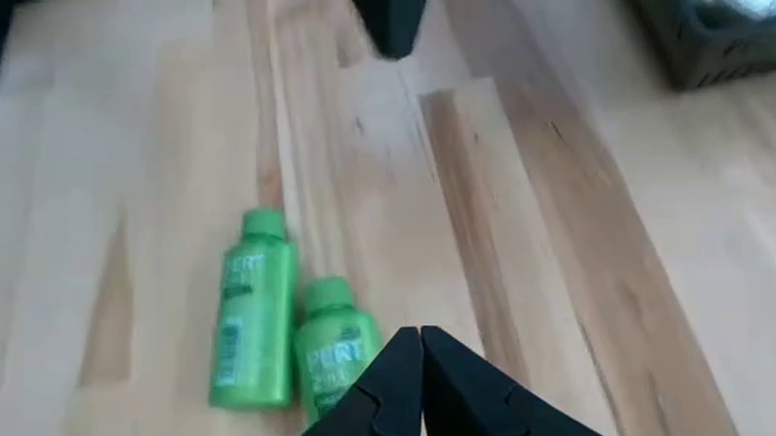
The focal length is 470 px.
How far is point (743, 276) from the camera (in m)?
0.20
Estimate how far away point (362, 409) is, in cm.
6.6
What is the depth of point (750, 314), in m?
0.20
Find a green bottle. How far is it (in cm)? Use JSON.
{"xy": [250, 377], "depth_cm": 20.5}
